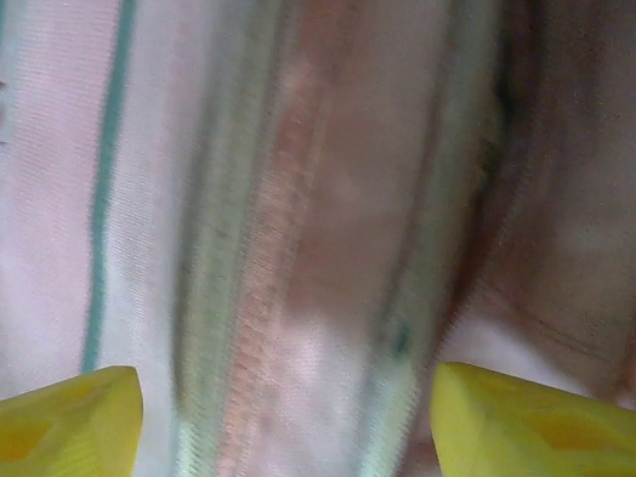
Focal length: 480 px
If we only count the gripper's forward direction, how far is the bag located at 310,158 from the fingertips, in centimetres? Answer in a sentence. The bag located at 310,158 is 3.0cm ahead.
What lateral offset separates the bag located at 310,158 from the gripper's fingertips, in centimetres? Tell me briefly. Something like 0.6cm right.
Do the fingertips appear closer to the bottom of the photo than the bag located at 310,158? Yes.
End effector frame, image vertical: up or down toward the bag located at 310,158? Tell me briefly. Looks like up.
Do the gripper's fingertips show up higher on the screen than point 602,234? No.
